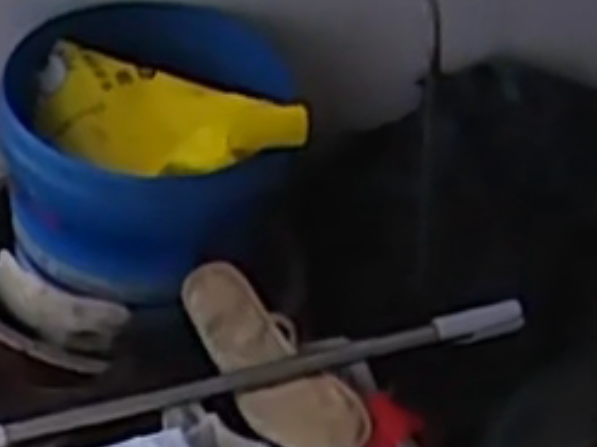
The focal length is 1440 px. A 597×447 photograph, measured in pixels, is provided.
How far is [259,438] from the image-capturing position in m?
1.188

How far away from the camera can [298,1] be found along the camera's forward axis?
1378 mm

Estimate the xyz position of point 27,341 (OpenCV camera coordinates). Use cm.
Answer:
(-24.1, 10.6, 127.3)

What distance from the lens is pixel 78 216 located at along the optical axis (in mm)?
1198

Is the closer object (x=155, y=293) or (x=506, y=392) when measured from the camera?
(x=155, y=293)

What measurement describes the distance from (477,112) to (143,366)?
47.2 cm

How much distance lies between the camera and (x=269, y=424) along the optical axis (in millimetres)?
1184

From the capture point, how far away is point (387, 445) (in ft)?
3.846

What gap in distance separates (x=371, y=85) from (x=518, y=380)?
0.339 m

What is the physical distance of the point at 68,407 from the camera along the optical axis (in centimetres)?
118.6

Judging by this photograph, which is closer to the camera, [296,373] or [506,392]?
[296,373]

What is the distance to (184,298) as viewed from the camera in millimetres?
1235

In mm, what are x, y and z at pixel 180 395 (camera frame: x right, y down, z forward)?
(-98, 142, 1188)

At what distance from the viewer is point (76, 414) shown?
1180 mm

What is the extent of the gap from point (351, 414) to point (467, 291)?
1.232 ft

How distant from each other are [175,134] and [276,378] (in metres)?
0.220

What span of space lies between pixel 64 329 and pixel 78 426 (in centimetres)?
14.5

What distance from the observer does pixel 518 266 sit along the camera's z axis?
59.30 inches

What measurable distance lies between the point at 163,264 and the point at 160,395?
0.130 m

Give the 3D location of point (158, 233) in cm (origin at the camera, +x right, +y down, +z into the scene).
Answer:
(-11.9, 0.8, 122.3)
